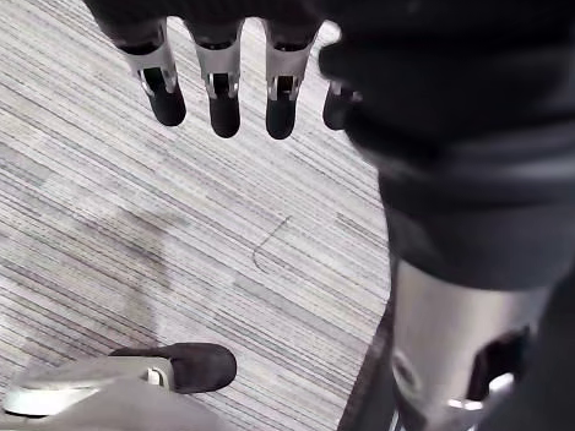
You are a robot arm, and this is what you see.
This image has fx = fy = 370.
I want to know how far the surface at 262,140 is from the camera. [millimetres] 641 millimetres
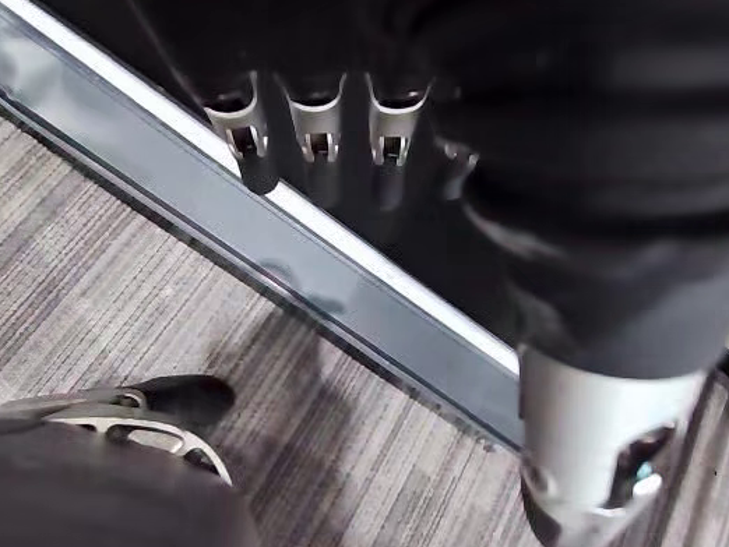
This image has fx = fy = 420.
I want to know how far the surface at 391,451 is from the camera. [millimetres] 560 millimetres
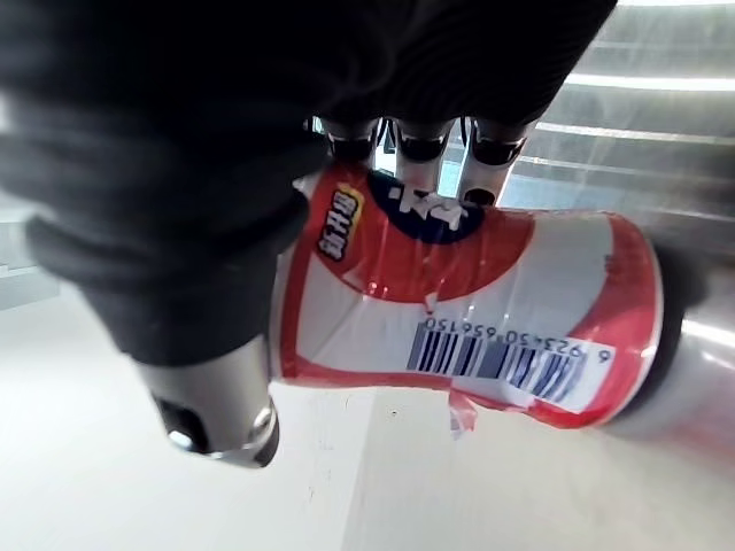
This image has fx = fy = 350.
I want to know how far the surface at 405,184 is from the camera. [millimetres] 94 millimetres
